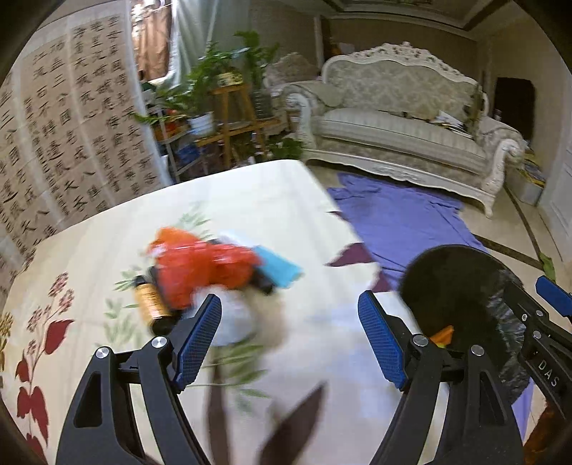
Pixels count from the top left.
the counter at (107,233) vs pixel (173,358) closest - Pixel (173,358).
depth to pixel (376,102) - 158.3 centimetres.
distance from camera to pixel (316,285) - 18.4 centimetres.
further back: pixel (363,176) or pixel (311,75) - Pixel (311,75).
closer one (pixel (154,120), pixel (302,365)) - Pixel (302,365).
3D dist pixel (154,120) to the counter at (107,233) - 94.0 centimetres.
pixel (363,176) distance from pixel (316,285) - 158.2 centimetres.
